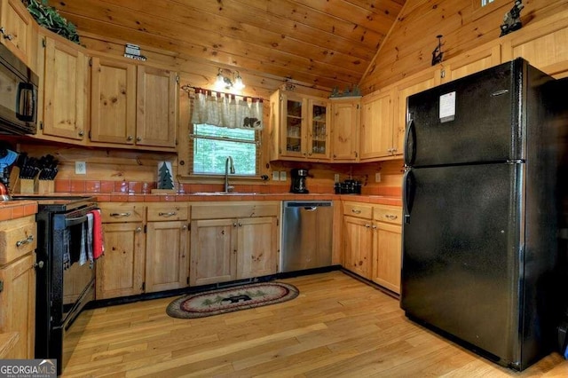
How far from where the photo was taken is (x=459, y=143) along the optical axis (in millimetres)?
1679

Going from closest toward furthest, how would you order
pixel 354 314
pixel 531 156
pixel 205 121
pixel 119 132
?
pixel 531 156
pixel 354 314
pixel 119 132
pixel 205 121

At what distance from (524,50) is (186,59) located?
10.3 ft

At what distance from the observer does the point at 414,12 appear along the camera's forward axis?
311 centimetres

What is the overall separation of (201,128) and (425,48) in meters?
2.82

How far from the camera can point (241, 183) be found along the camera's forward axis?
10.9 ft

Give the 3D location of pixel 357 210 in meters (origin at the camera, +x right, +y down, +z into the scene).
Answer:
(0.85, 0.25, 2.99)

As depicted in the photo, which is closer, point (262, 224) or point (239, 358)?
point (239, 358)

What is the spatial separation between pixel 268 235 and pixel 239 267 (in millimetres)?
453

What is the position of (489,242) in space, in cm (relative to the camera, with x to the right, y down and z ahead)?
(123, 32, 154)

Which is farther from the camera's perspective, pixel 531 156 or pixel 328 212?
pixel 328 212

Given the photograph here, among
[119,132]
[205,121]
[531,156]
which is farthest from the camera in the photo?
[205,121]

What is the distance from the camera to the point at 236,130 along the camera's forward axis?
10.9 feet

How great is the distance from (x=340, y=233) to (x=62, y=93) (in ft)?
10.2

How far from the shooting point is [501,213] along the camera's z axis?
4.89 ft

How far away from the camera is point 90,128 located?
2412 millimetres

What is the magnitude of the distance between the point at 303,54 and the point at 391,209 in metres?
2.30

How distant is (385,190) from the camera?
3426mm

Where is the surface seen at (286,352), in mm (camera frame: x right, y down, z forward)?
(14, 1032, 1629)

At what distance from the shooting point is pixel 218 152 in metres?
3.22

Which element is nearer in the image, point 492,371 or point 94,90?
point 492,371

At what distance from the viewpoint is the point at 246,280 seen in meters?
2.77

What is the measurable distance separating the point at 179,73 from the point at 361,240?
2.81 meters
